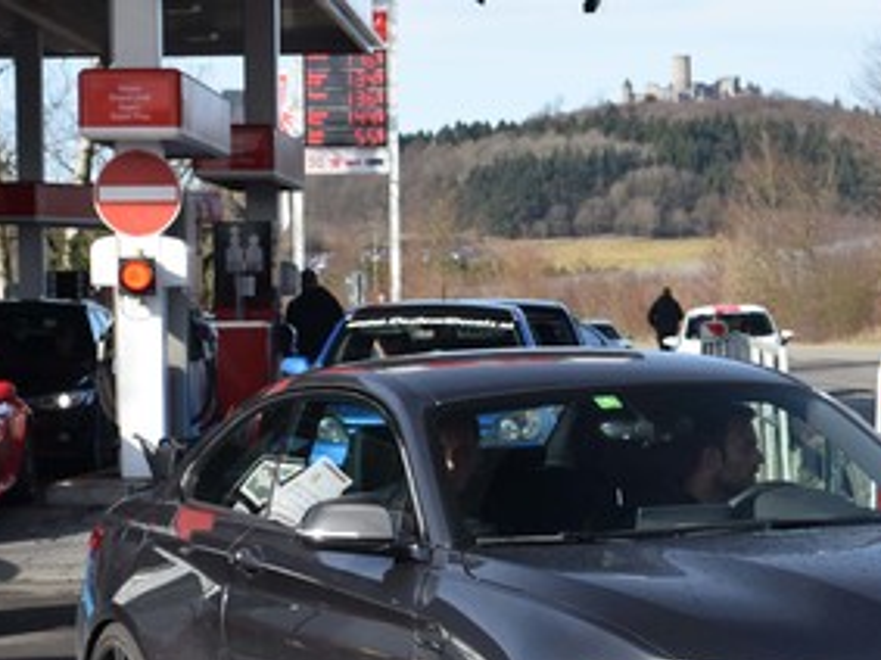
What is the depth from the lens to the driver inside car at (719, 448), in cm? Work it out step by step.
Edge pixels: (724, 409), (724, 502)
True size across the view ~ 25.0 cm
Apparent size = 502 - 409 = 93 px
Focal length ~ 3070 px
Distance from the camera = focal length * true size / apparent size = 3070 * 25.0 / 93 = 825.3 cm
